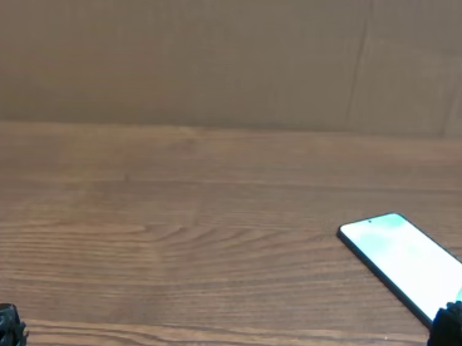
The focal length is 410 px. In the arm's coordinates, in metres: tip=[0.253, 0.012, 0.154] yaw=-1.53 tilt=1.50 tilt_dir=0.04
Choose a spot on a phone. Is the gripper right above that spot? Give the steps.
Phone: at (418, 268)
Where the gripper would land: below the image
Offset right in the image ≈ 0.174 m
Offset up in the image ≈ 0.198 m
Image right, in the arm's axes = (cos(yaw), sin(yaw)) = (cos(-1.53), sin(-1.53)) = (0.041, -0.999)
Image up, in the arm's axes = (-sin(yaw), cos(yaw)) = (0.999, 0.041)
Move = offset right × image right + offset up × image up = 0.174 × (0.041, -0.999) + 0.198 × (0.999, 0.041) = (0.205, -0.166) m
New position = tip + move = (0.253, 0.012) + (0.205, -0.166) = (0.458, -0.154) m
Distance to move = √(0.205² + (-0.166)²) = 0.264 m
Lined up (within 0.02 m)? 0.264 ≥ 0.02, so no
